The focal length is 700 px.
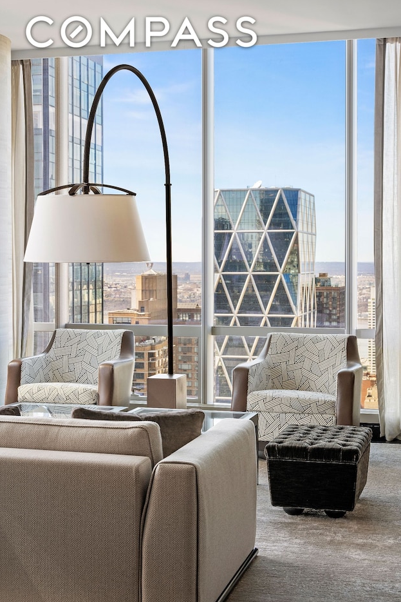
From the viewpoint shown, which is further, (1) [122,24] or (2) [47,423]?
(1) [122,24]

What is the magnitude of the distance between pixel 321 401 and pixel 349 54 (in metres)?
2.76

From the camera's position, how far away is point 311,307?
5638 mm

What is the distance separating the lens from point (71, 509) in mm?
2157

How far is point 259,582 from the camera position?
8.99 ft

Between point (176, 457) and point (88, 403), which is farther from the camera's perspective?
point (88, 403)

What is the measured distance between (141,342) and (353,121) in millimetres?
2492

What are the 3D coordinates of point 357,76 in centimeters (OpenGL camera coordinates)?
(123, 175, -548)

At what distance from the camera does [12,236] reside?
5909 mm

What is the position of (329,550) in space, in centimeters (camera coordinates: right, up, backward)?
(56, -109, -308)

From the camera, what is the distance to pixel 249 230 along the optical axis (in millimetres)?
5742

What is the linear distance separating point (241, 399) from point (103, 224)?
2.60 m

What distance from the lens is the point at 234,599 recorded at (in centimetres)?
260

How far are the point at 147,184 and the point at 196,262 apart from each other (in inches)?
30.8

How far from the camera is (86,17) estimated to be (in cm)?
512

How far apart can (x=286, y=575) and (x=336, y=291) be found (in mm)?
3109

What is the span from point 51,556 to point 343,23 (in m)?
4.41

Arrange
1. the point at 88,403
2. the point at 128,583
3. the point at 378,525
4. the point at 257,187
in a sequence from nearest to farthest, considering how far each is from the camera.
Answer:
1. the point at 128,583
2. the point at 378,525
3. the point at 88,403
4. the point at 257,187

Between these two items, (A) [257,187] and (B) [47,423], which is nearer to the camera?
(B) [47,423]

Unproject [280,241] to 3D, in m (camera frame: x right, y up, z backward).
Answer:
(0.65, 0.48, -5.69)

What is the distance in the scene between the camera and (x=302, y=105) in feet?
18.5

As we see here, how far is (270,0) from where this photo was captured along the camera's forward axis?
476 centimetres

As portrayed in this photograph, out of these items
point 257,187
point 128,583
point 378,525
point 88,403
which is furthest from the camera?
point 257,187
